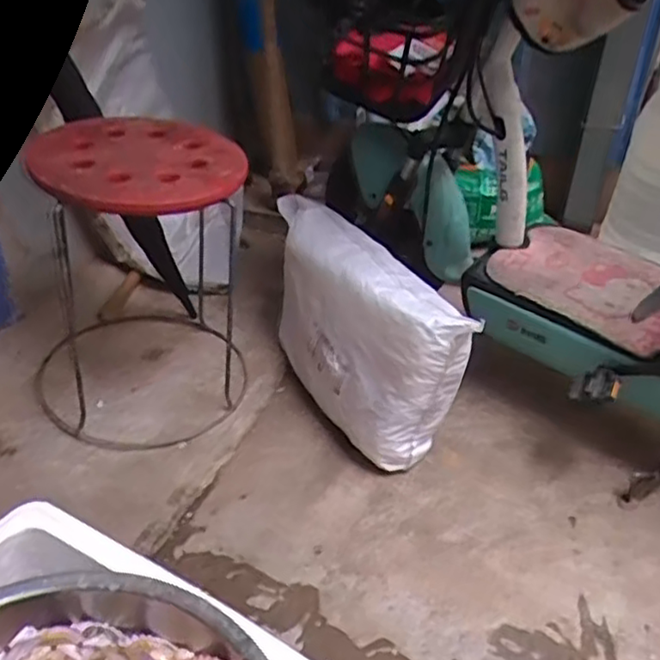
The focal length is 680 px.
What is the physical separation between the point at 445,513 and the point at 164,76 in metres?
1.243

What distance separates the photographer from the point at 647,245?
1505mm

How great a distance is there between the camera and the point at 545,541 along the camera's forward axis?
103.2 centimetres

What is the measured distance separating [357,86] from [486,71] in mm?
223

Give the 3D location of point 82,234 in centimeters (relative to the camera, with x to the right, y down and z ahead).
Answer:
(-52.9, -20.4, 144.3)

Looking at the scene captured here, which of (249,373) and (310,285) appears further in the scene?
(249,373)

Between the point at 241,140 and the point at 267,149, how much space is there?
0.086 m

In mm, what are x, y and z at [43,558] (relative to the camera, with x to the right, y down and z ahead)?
(-281, 224, 663)

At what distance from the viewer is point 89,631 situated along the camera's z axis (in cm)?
61.7

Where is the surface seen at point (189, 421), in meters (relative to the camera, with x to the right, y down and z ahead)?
(-0.250, 0.163, 1.203)

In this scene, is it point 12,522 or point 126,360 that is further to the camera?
point 126,360

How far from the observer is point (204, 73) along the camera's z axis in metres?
1.690

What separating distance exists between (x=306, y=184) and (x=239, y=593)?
48.64 inches

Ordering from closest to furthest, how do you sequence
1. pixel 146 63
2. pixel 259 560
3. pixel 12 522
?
pixel 12 522 → pixel 259 560 → pixel 146 63

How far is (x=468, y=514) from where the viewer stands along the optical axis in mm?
1083

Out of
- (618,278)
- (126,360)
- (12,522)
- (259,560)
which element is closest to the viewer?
(12,522)

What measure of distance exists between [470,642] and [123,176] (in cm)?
79.6

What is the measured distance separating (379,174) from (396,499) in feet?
2.166

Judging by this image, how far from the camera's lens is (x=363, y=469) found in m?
1.146

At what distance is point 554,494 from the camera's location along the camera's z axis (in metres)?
1.117

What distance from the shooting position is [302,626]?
90.0 cm

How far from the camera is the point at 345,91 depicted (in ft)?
4.055

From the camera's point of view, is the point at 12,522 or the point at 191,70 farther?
the point at 191,70
